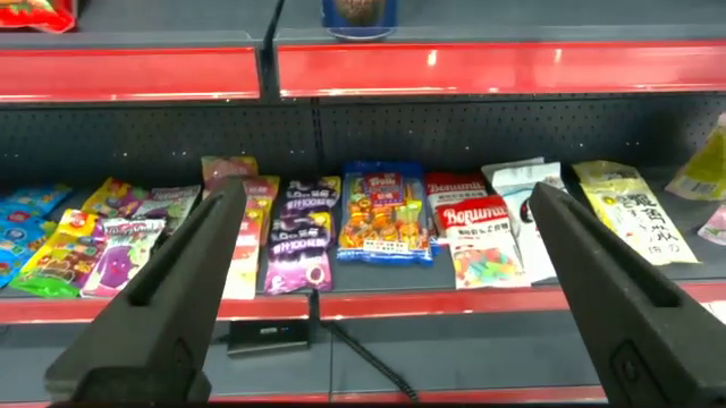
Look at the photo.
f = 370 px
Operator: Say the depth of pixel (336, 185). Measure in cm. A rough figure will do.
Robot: 74 cm
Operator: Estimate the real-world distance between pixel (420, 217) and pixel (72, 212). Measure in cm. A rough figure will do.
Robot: 64 cm
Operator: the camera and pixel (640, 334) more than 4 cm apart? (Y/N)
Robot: Y
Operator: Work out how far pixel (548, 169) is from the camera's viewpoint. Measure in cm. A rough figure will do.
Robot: 72 cm
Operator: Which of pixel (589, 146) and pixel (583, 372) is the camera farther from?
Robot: Pixel (583, 372)
